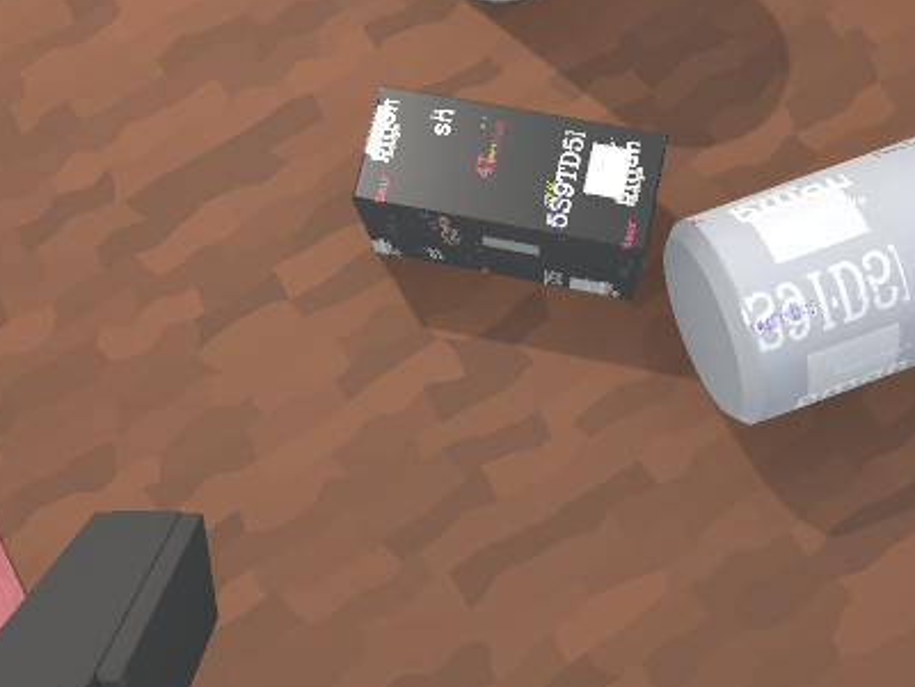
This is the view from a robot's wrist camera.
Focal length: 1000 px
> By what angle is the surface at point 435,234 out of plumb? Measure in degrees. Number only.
0
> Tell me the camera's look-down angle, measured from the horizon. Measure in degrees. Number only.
74
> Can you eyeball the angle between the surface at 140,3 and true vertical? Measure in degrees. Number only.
90
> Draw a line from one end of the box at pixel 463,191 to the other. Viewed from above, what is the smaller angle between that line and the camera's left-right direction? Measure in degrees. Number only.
13
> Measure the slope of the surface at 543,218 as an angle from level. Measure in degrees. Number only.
2
